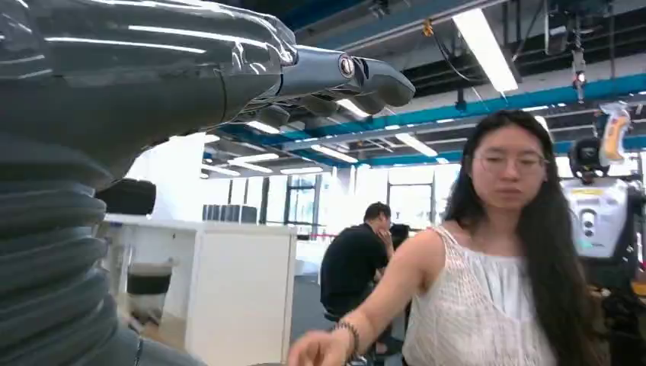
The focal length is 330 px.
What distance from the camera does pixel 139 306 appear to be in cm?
65.4
